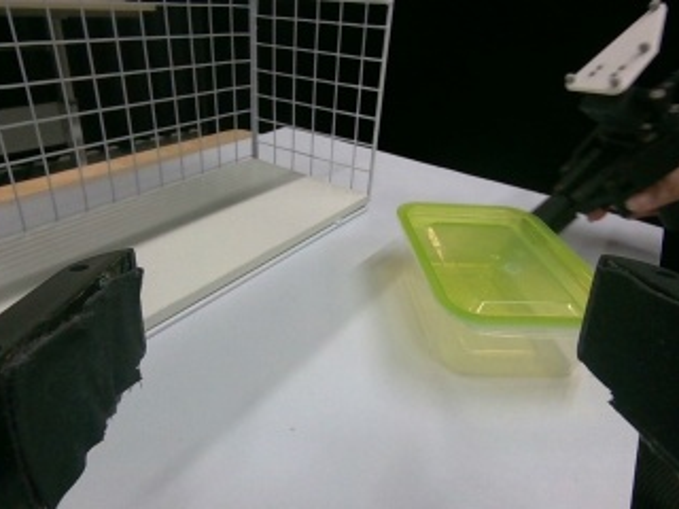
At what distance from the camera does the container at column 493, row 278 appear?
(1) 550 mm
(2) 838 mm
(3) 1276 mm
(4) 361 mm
4
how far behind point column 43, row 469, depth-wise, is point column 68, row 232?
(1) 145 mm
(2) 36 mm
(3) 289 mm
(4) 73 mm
3
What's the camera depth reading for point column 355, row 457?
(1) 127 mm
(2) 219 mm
2
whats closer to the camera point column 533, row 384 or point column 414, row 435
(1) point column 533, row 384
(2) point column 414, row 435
2
